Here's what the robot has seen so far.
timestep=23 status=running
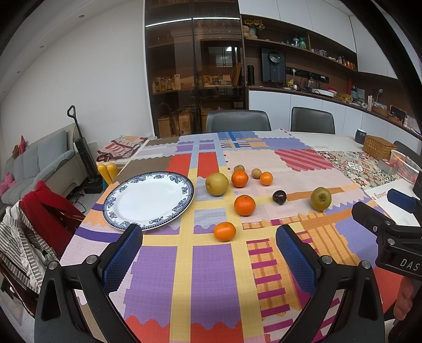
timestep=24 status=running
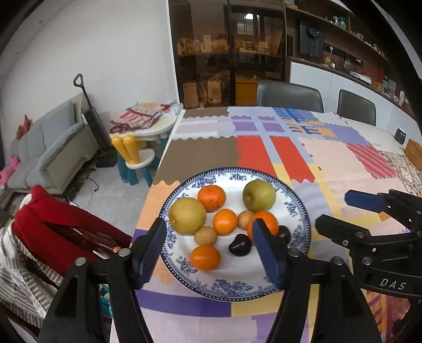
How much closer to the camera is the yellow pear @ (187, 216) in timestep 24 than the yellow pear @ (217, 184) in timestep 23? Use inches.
5.6 inches.
